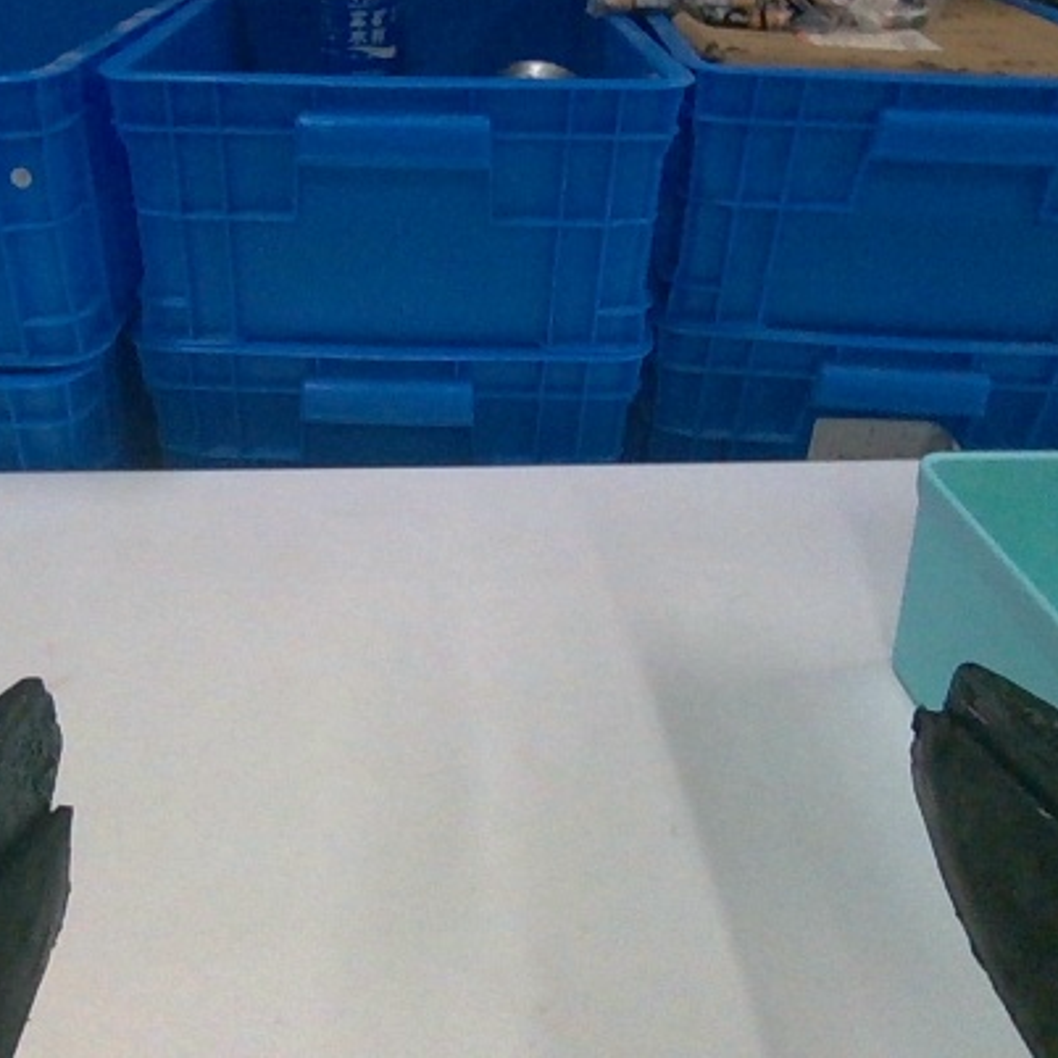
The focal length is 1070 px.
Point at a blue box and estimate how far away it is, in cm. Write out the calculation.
Pixel: (446, 201)
Opposite edges: (129, 156), (661, 161)
Size in pixels = √((661 - 129)² + (161 - 156)²) = 532 px
Physical size ≈ 29.0 cm
Depth = focal length · physical size / size in pixels = 1070 · 29.0 / 532 = 58.3 cm
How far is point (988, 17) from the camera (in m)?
0.817
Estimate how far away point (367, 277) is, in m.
0.613
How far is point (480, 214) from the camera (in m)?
0.593
